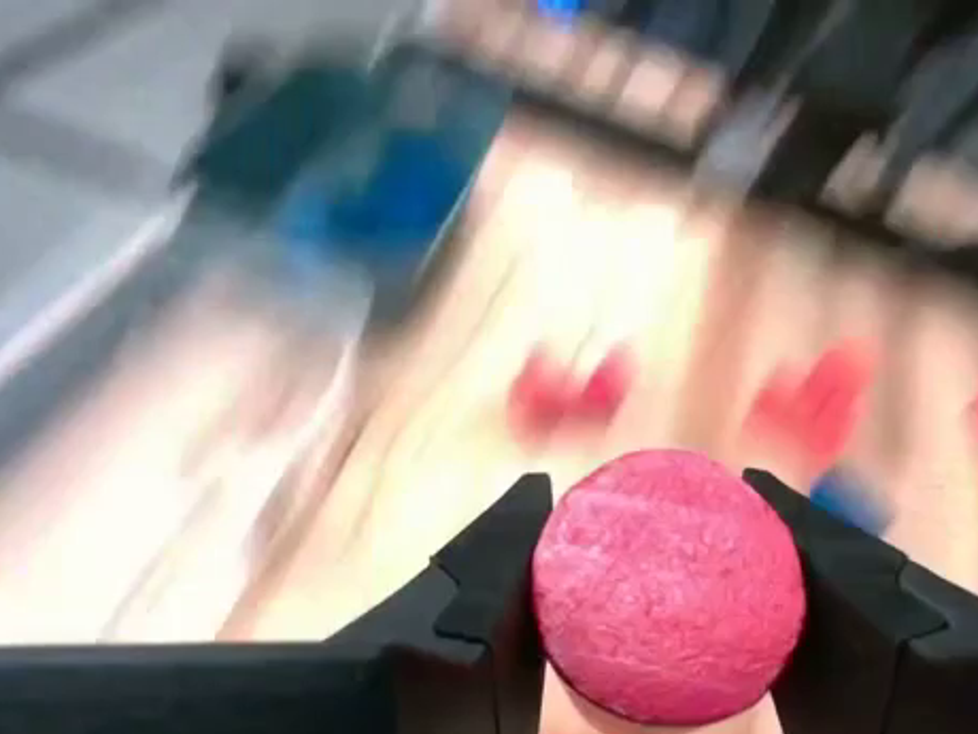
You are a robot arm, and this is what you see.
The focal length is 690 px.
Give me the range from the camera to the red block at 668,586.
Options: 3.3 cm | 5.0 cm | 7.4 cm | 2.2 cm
7.4 cm

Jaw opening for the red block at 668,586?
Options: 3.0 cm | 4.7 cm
3.0 cm

